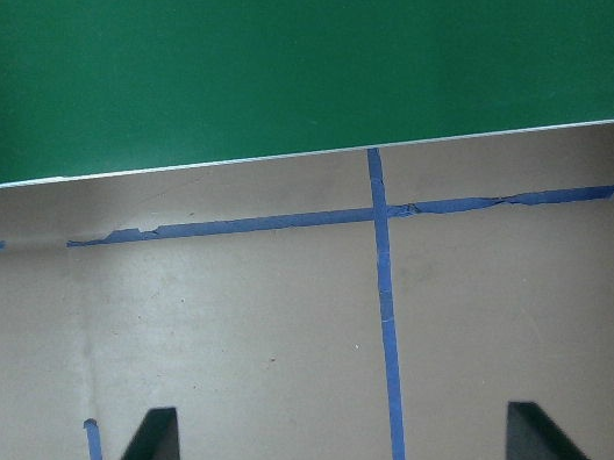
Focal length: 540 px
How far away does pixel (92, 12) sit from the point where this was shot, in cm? About 34.2cm.
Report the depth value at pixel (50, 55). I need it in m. About 0.345m.
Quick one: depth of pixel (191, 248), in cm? About 42.1cm.
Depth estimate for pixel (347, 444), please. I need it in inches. About 17.0in.
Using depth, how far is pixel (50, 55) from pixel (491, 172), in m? About 0.319m.
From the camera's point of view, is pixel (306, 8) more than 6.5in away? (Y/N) Y.
